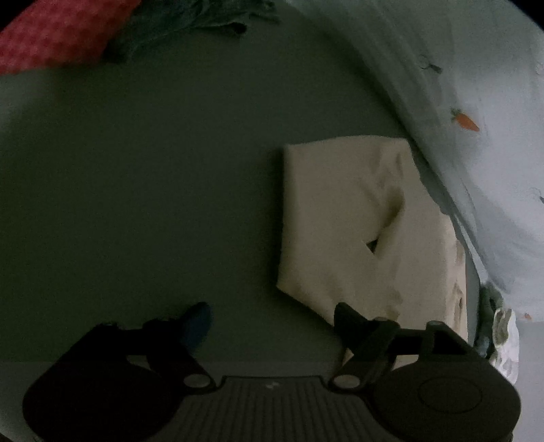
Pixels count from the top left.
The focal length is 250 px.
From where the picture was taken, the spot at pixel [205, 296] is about 0.18 m away.
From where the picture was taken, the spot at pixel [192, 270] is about 0.18 m away.
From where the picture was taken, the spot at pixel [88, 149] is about 0.15 m away.
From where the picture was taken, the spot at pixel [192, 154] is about 0.20 m away.
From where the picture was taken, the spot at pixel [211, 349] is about 0.17 m away.
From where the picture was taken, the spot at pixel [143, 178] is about 0.18 m away.
